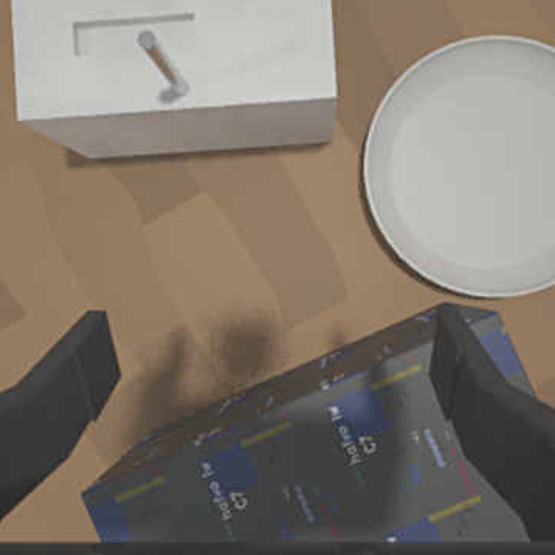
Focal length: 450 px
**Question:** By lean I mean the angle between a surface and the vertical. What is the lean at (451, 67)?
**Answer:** 55°.

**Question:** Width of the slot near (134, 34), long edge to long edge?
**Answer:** 0.7in.

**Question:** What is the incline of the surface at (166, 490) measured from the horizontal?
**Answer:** 0°.

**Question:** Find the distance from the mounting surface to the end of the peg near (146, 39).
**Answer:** 1.7in.

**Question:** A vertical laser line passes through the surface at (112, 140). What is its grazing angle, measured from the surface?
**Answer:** 0°.

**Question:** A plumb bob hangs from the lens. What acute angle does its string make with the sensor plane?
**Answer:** 84°.

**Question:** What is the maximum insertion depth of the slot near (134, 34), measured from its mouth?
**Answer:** 0.2in.

